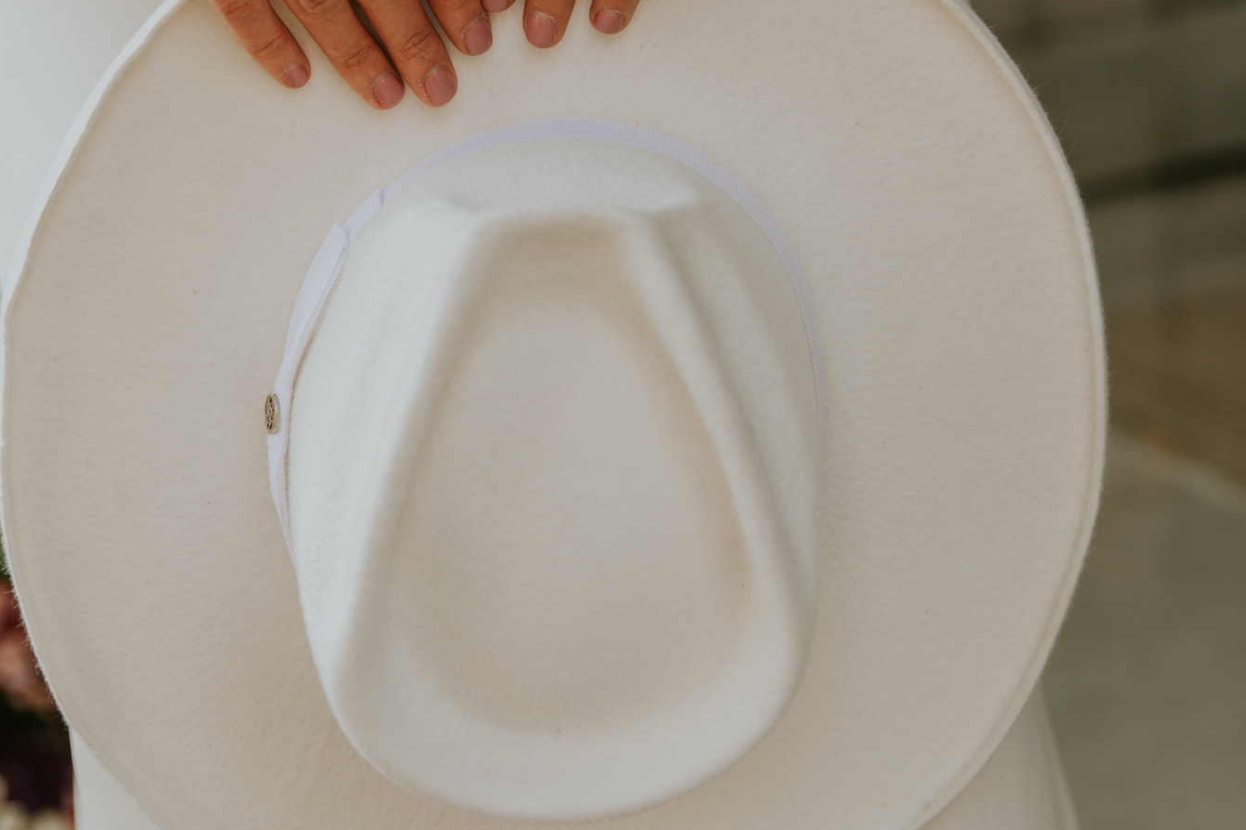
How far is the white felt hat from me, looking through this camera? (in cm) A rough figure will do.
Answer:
93 cm
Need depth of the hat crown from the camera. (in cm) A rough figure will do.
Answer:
93 cm
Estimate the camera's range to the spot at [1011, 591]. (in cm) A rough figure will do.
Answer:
103 cm
